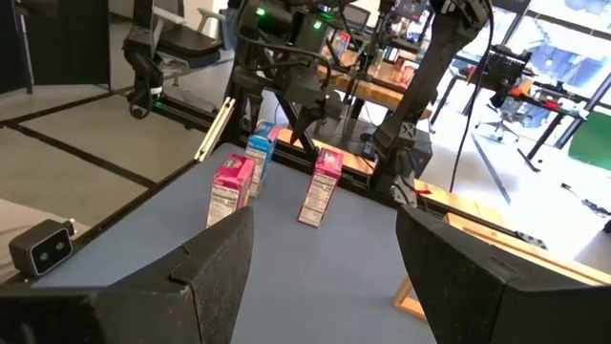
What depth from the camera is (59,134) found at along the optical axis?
1917mm

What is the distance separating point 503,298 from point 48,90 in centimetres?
307.7

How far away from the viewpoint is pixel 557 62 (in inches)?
133.23

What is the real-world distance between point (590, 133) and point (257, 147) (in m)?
4.514

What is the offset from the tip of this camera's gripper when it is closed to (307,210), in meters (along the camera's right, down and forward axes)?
(-0.003, 0.053, 0.430)

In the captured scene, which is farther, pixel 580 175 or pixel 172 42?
pixel 580 175

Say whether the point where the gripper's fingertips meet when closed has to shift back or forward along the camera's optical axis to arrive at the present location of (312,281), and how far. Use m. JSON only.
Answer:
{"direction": "forward", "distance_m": 0.342}

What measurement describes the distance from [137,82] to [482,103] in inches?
168.33

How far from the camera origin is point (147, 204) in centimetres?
48.8

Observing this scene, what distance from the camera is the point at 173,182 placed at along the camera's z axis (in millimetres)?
552

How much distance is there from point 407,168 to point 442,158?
2971 mm

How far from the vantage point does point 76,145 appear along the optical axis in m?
1.872

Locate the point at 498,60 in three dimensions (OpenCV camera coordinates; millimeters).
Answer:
(2067, -1148, 3256)

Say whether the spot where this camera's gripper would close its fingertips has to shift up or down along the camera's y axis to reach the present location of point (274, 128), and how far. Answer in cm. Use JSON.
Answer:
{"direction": "up", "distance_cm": 9.1}

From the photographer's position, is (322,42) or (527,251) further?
(322,42)

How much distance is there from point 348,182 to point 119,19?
3.829m

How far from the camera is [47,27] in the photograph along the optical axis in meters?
2.139

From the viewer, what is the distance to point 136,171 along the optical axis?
5.966 ft

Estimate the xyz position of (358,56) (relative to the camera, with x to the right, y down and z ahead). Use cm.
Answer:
(31.5, -64.4, 177.8)

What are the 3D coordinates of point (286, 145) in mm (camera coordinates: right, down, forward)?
(-40, -56, 744)

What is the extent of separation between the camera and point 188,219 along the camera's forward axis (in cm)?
48.4

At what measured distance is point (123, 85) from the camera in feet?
8.855

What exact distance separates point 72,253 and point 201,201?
0.639ft

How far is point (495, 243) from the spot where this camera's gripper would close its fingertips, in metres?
0.326

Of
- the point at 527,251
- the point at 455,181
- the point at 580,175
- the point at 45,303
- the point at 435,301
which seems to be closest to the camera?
the point at 45,303

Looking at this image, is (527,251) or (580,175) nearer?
(527,251)

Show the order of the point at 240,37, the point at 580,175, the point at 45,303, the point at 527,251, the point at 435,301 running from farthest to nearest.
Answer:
1. the point at 580,175
2. the point at 240,37
3. the point at 527,251
4. the point at 435,301
5. the point at 45,303
